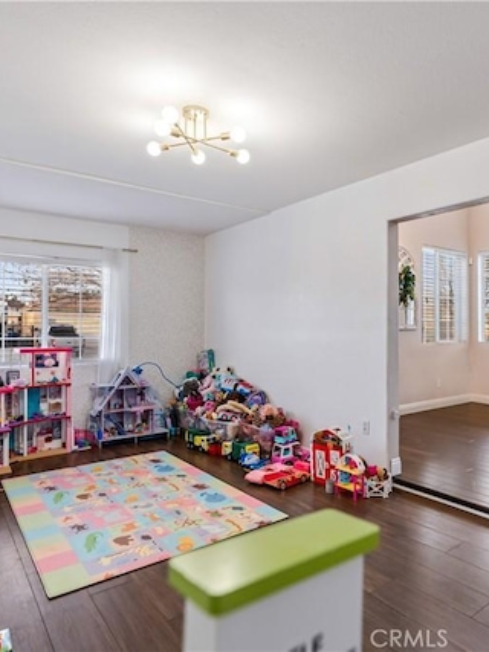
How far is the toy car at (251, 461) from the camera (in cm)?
412.7
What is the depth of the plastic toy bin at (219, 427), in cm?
459.0
